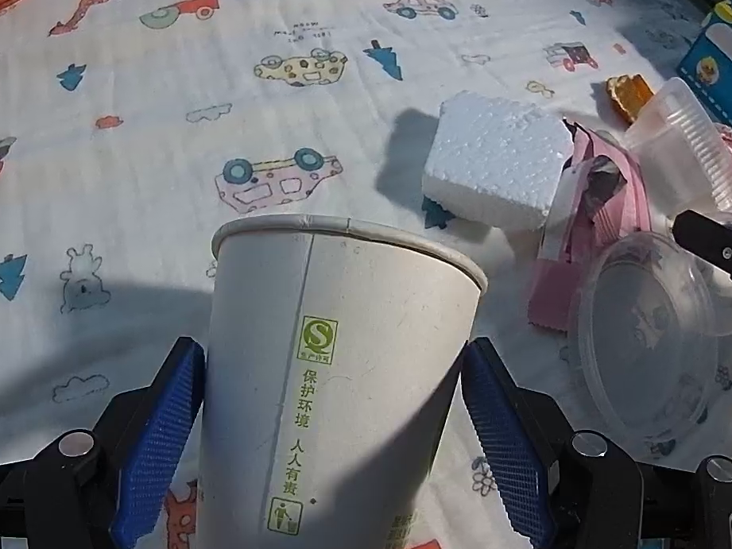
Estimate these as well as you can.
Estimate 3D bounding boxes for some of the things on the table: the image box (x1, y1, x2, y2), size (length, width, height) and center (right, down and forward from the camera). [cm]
- white foam block: [422, 91, 573, 230]; [6.1, 6.0, 3.3]; [5.8, -4.9, 21.3] cm

